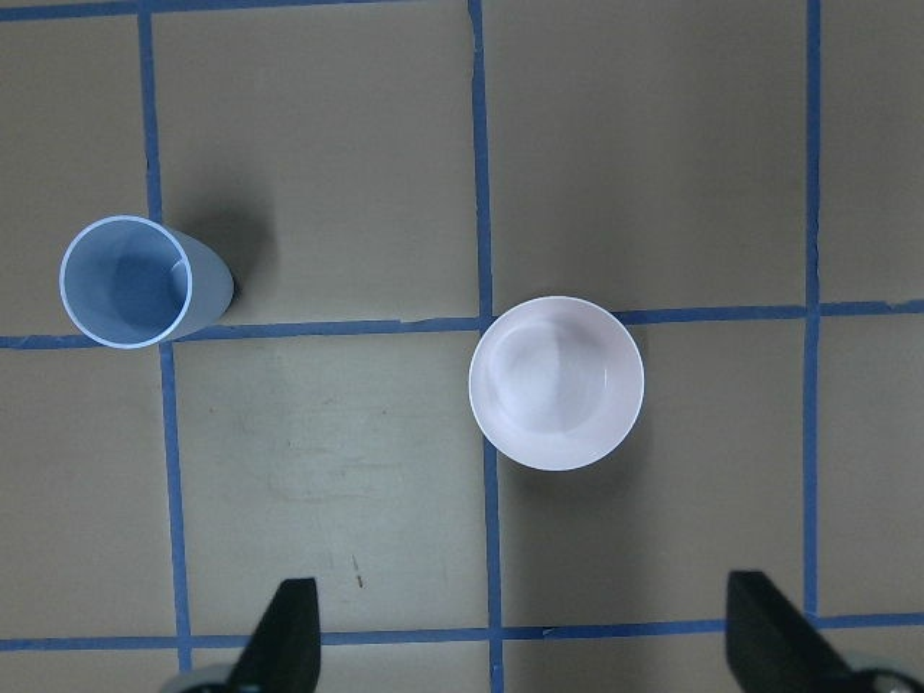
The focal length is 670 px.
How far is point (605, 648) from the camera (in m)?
0.51
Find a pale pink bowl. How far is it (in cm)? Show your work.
Position in the image: (556, 381)
Edge pixels: (468, 384), (644, 384)
Size in the image = 644 - 468 = 176 px
Actual size ≈ 12.1 cm
Distance = focal length · actual size / size in the image = 670 · 12.1 / 176 = 46.1 cm
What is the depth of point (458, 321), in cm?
49.6
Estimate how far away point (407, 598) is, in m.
0.51
